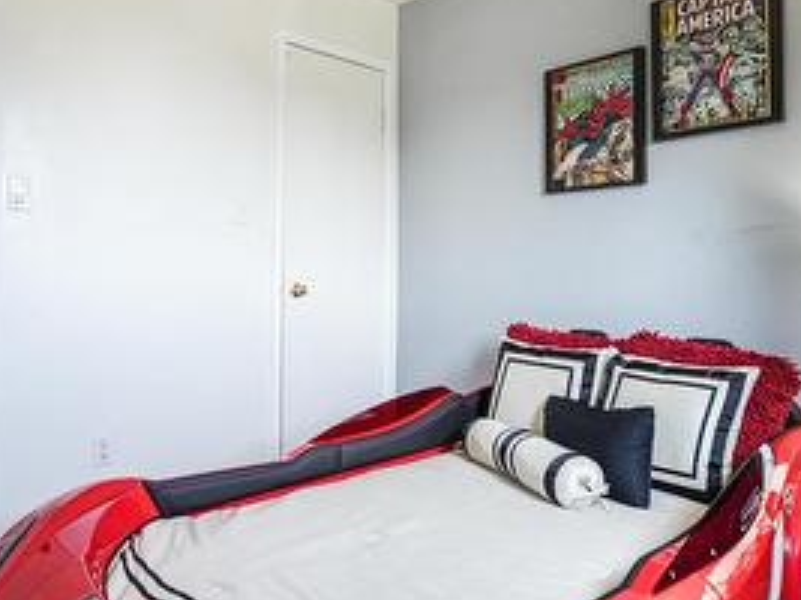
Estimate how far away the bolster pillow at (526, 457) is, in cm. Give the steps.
Opposite edges: (466, 428), (605, 497)
Real size ~ 41.1 cm
Size in pixels = sqrt((605 - 466)**2 + (497 - 428)**2) = 155 px
Focal length ~ 640 px
Depth = focal length * real size / size in pixels = 640 * 41.1 / 155 = 169.7 cm
